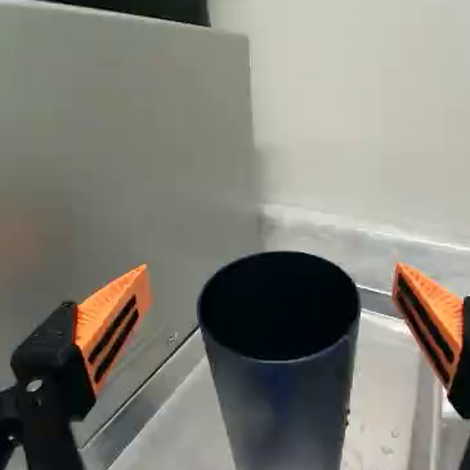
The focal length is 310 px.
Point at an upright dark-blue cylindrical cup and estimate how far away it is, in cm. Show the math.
Position in the image: (283, 410)
Edge pixels: (211, 375), (352, 375)
Size in pixels = 352 - 211 = 141 px
Physical size ≈ 6.9 cm
Depth = focal length * physical size / size in pixels = 310 * 6.9 / 141 = 15.2 cm
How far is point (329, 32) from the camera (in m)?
0.36
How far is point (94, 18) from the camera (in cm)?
18.8
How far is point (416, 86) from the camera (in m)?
0.34
